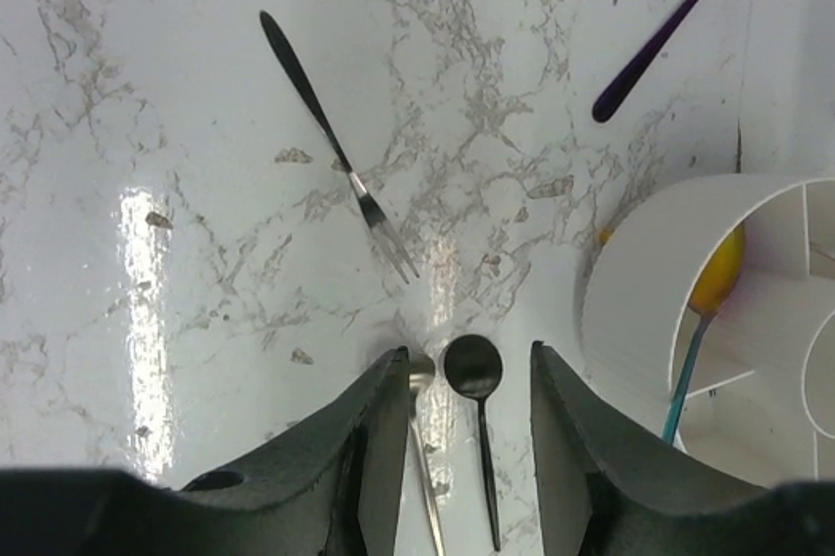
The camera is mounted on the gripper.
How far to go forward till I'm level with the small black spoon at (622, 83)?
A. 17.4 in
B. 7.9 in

B

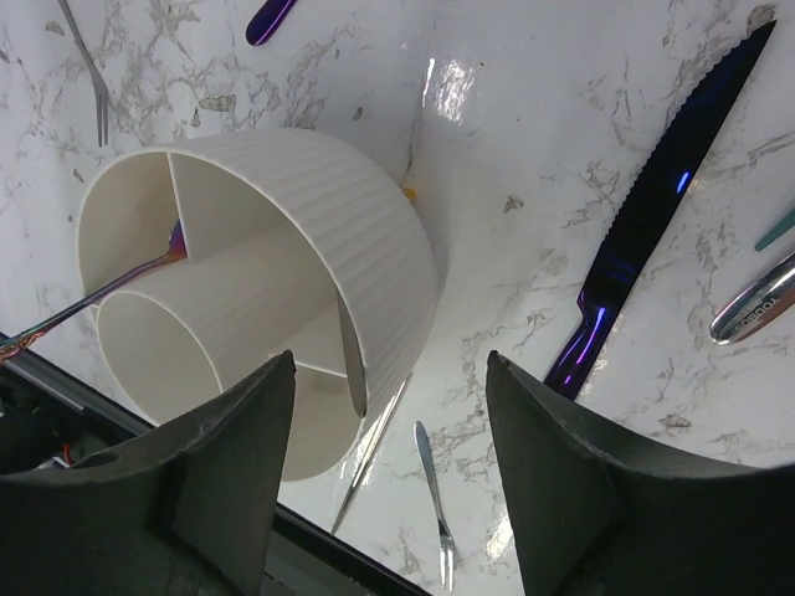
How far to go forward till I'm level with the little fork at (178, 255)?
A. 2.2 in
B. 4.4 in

A

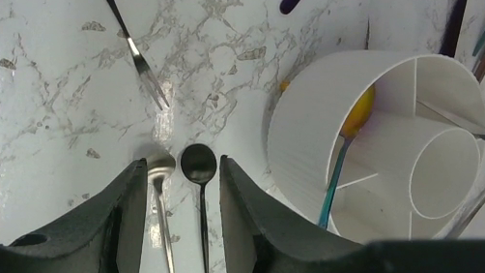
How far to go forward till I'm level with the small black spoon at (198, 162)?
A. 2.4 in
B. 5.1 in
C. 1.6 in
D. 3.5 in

D

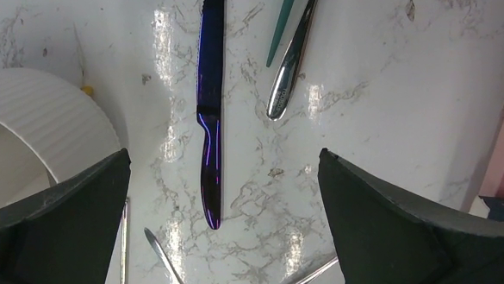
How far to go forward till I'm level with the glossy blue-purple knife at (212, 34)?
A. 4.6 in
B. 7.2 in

A

